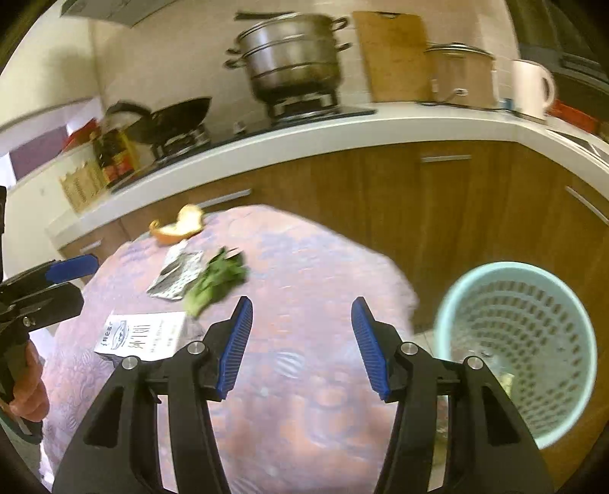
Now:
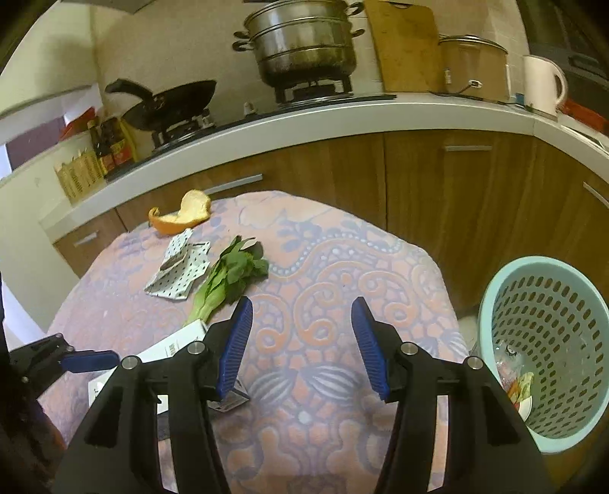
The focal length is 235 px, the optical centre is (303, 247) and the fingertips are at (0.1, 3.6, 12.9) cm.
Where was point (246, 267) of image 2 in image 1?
[226, 273]
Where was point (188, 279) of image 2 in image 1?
[183, 283]
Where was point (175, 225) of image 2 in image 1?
[173, 236]
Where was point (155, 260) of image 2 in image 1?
[155, 266]
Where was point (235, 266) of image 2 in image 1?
[218, 272]
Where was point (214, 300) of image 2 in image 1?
[202, 300]
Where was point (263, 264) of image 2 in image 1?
[241, 270]
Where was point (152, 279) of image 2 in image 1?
[153, 282]
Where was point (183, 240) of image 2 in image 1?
[179, 249]
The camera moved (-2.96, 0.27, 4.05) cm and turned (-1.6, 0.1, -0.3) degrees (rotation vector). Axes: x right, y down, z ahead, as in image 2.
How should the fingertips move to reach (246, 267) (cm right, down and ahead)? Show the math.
Match in image 1: (226, 273)
Lens distortion: too large to triangulate
Depth by eye ~ 20.0 cm
Right of the camera = (x - centre x) * depth / focal length = (246 - 303) * 20.0 / 235 = -4.9 cm
Down from the camera = (y - centre y) * depth / focal length = (267 - 247) * 20.0 / 235 = 1.7 cm
From the fingertips = (right, down, depth) - fingertips = (-4.9, 1.7, 20.0) - (0.1, 3.6, 12.9) = (-5.0, -1.9, 7.1) cm
Would the fingertips close on that exact spot? no
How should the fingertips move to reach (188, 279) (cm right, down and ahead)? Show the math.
Match in image 1: (183, 283)
Lens distortion: too large to triangulate
Depth by eye ~ 22.1 cm
Right of the camera ~ -11.9 cm
Down from the camera ~ 3.3 cm
From the fingertips = (right, down, depth) - fingertips = (-11.9, 3.3, 22.1) - (0.1, 3.6, 12.9) = (-12.0, -0.3, 9.2) cm
Would the fingertips close on that exact spot? no
